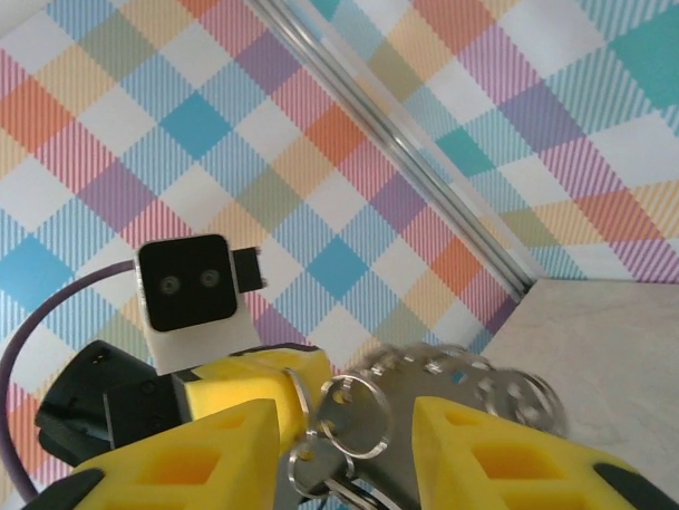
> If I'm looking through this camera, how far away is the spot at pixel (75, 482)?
6.1 cm
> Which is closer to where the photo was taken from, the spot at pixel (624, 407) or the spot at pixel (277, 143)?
the spot at pixel (624, 407)
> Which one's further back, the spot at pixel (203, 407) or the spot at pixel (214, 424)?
the spot at pixel (203, 407)
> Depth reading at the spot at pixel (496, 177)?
71.6 cm
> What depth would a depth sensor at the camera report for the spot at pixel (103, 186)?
70.2 cm
